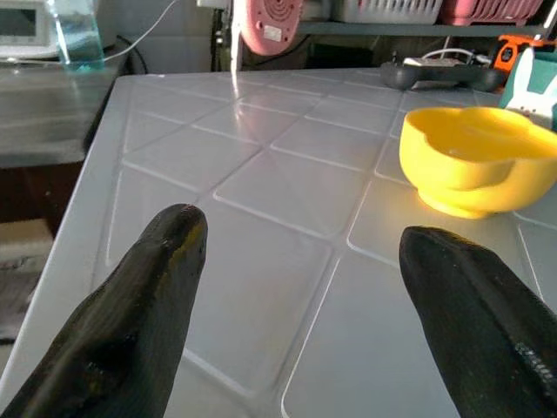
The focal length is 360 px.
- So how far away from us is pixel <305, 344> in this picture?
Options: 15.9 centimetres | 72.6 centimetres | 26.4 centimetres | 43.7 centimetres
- 15.9 centimetres
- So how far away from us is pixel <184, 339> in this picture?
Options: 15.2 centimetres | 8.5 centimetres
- 8.5 centimetres
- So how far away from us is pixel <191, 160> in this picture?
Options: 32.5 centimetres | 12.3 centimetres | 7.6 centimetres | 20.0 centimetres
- 32.5 centimetres
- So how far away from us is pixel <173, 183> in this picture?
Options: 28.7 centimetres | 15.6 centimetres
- 28.7 centimetres
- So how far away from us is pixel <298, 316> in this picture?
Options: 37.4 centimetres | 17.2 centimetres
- 17.2 centimetres
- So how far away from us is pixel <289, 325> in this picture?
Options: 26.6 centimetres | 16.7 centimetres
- 16.7 centimetres
